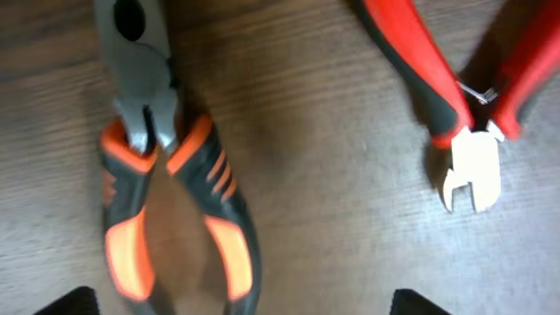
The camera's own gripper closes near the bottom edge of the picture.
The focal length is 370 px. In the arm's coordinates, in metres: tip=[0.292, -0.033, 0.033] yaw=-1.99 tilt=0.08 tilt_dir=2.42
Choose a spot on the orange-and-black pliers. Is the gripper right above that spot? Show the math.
Orange-and-black pliers: at (217, 182)
Spot straight below the gripper: (245, 235)
Gap right in the image: about -0.009 m
Gap up in the image: about 0.019 m
Image right, in the arm's axes = (cos(yaw), sin(yaw)) = (cos(-1.99), sin(-1.99)) = (-0.407, -0.913)
Image up, in the arm's axes = (-sin(yaw), cos(yaw)) = (0.913, -0.407)
Move = gap right * image right + gap up * image up = -0.009 * (-0.407, -0.913) + 0.019 * (0.913, -0.407) = (0.021, 0.000) m
Goal = tip + move = (0.292, -0.033) + (0.021, 0.000) = (0.313, -0.033) m
Length of the move = sqrt(0.021^2 + 0.000^2) = 0.021 m
Lined up (within 0.02 m)? 0.021 >= 0.02, so no
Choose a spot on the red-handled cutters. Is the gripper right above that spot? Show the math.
Red-handled cutters: at (463, 104)
Spot straight below the gripper: (245, 235)
Gap right in the image: about 0.059 m
Gap up in the image: about 0.045 m
Image right, in the arm's axes = (cos(yaw), sin(yaw)) = (cos(-1.99), sin(-1.99)) = (-0.407, -0.913)
Image up, in the arm's axes = (-sin(yaw), cos(yaw)) = (0.913, -0.407)
Move = gap right * image right + gap up * image up = 0.059 * (-0.407, -0.913) + 0.045 * (0.913, -0.407) = (0.017, -0.072) m
Goal = tip + move = (0.292, -0.033) + (0.017, -0.072) = (0.309, -0.105) m
Length of the move = sqrt(0.017^2 + (-0.072)^2) = 0.074 m
Lined up (within 0.02 m)? 0.074 >= 0.02, so no
